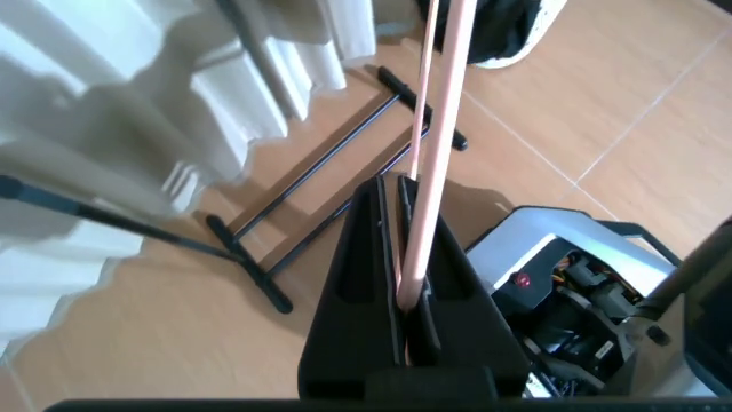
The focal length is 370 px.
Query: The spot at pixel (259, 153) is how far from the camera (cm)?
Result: 125.9 centimetres
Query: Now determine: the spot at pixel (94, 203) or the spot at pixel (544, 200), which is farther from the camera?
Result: the spot at pixel (544, 200)
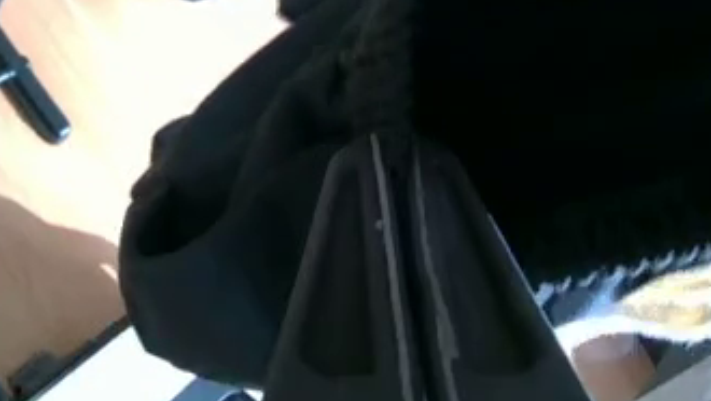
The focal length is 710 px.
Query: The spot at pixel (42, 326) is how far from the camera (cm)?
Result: 99.4 centimetres
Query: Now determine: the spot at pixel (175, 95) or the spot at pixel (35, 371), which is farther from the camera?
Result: the spot at pixel (175, 95)
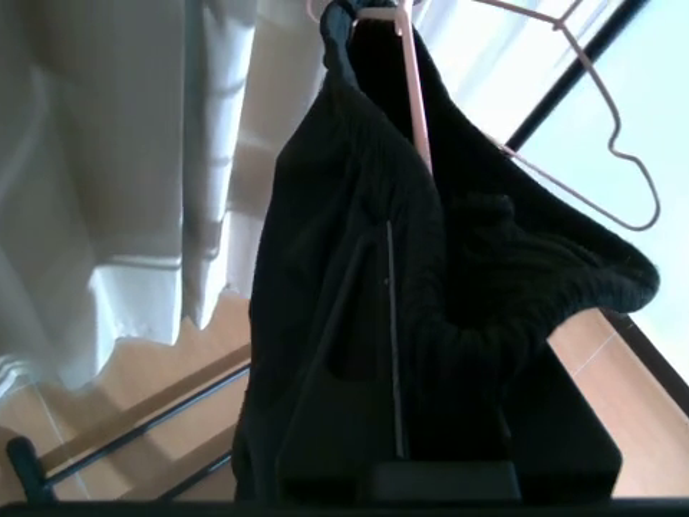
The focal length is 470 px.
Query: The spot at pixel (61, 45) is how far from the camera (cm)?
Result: 50.8 centimetres
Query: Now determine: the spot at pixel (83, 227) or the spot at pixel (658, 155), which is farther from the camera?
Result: the spot at pixel (658, 155)
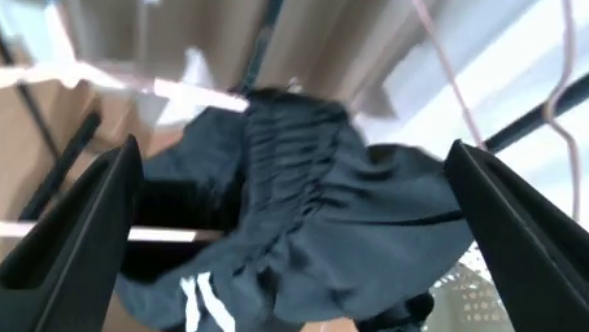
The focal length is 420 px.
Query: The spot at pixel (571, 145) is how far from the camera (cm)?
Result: 83.3 centimetres
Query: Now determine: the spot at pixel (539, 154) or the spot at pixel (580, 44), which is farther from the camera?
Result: the spot at pixel (539, 154)
